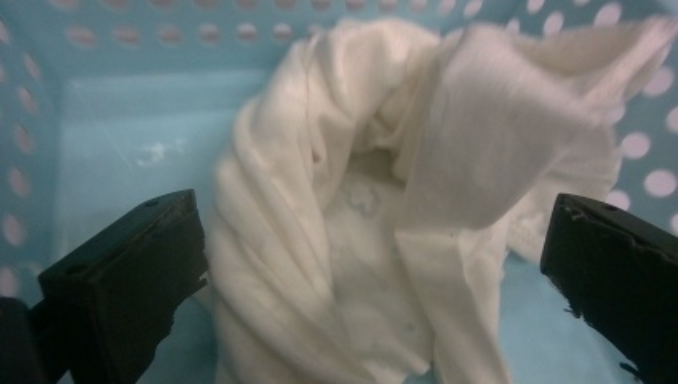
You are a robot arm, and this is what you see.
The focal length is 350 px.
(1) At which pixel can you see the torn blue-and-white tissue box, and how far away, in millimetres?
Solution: This photo doesn't show any torn blue-and-white tissue box.
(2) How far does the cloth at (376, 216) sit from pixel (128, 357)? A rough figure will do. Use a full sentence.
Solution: Going straight from pixel (128, 357) to the cloth at (376, 216) covers 97 millimeters.
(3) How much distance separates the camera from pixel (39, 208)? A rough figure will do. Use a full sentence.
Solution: Relative to the camera, pixel (39, 208) sits at a depth of 113 millimeters.
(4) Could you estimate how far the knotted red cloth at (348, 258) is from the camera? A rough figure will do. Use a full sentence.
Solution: I can't spot any knotted red cloth.
